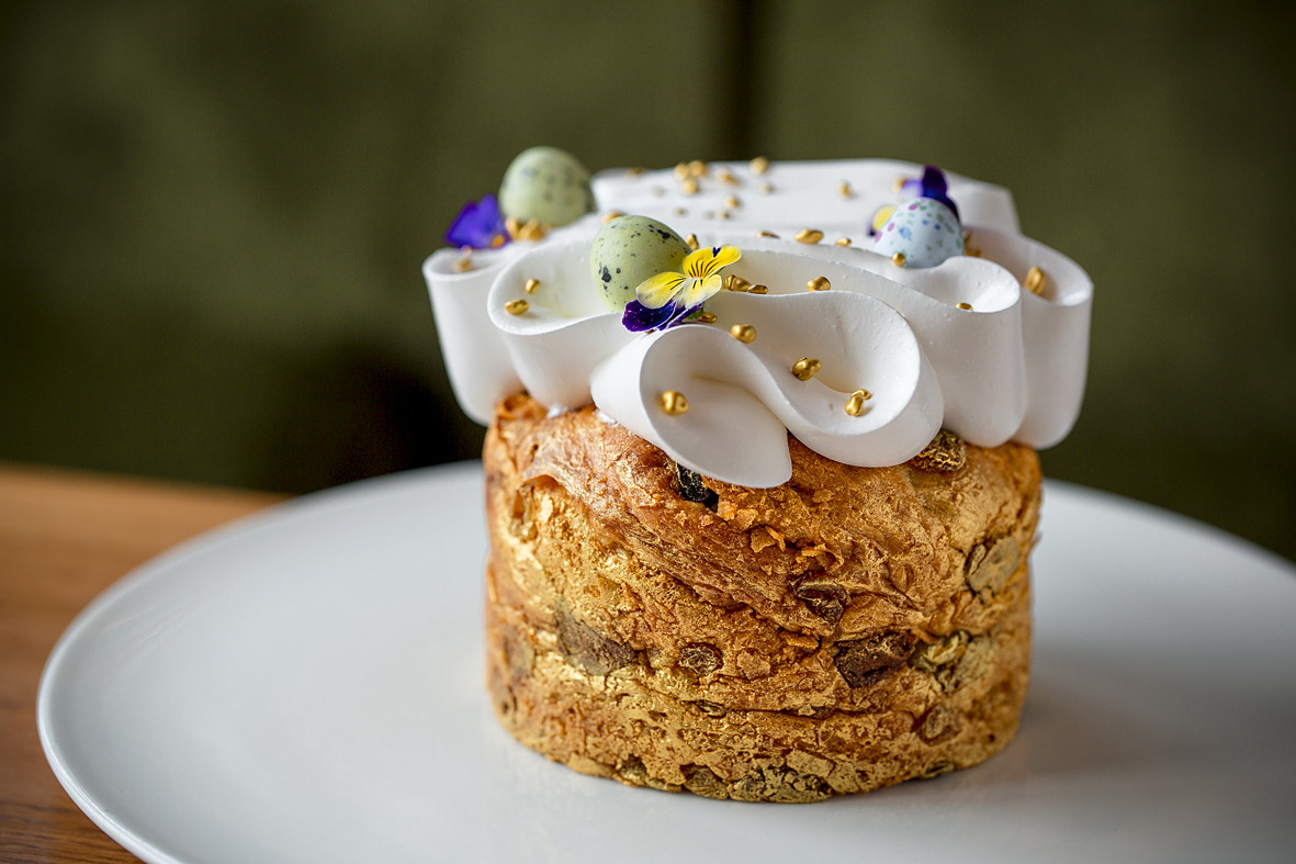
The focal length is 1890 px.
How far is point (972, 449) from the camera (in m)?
0.371
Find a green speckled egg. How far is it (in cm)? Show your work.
Position in the image: (632, 257)
Endpoints: (594, 283), (673, 231)
Size in pixels = √((673 - 594)² + (283 - 231)²) = 95 px
Real size ≈ 1.8 cm
Distance from the camera = focal length × real size / size in pixels = 1890 × 1.8 / 95 = 35.8 cm
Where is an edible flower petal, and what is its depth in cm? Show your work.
Position in the image: (678, 290)
Endpoints: (624, 326), (737, 248)
Size in pixels = √((737 - 624)² + (326 - 248)²) = 137 px
Real size ≈ 2.5 cm
Distance from the camera = focal length × real size / size in pixels = 1890 × 2.5 / 137 = 34.5 cm
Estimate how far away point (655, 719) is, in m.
0.369
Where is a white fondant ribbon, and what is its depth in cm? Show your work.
Position in the image: (844, 328)
Endpoints: (439, 328), (1088, 339)
Size in pixels = √((1088 - 439)² + (339 - 328)²) = 649 px
Real size ≈ 12.4 cm
Distance from the camera = focal length × real size / size in pixels = 1890 × 12.4 / 649 = 36.1 cm
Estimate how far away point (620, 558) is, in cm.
36.0
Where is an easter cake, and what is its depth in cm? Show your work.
Position in the image: (761, 464)
Endpoints: (694, 164), (823, 797)
Size in pixels = √((823 - 694)² + (797 - 164)²) = 646 px
Real size ≈ 12.5 cm
Distance from the camera = focal length × real size / size in pixels = 1890 × 12.5 / 646 = 36.6 cm
